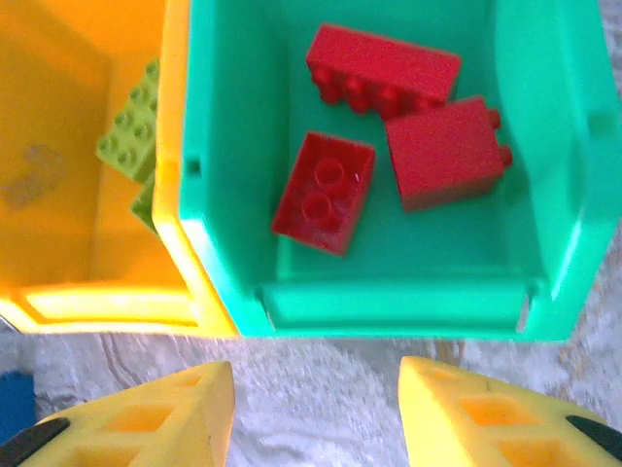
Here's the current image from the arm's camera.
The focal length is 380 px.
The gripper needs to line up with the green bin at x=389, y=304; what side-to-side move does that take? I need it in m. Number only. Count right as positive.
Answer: 0.026
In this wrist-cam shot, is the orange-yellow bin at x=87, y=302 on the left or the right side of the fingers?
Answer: left
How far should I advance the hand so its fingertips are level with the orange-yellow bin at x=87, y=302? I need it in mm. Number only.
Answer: 70
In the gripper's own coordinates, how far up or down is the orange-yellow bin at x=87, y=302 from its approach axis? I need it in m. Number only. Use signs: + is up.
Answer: -0.027
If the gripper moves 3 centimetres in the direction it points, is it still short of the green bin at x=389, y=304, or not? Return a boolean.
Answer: true
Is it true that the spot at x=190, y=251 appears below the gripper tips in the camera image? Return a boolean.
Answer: false
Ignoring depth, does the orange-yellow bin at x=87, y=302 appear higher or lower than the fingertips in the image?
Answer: higher
